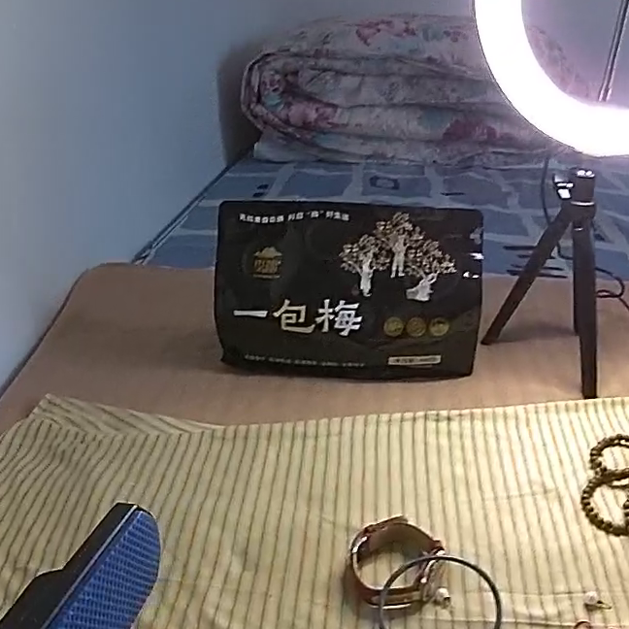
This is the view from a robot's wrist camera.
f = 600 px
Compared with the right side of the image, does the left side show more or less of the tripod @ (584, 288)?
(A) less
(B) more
(A) less
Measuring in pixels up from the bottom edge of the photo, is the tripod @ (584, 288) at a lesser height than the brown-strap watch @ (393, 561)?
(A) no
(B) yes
(A) no
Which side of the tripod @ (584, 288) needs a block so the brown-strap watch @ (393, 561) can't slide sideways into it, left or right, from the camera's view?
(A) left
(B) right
(A) left
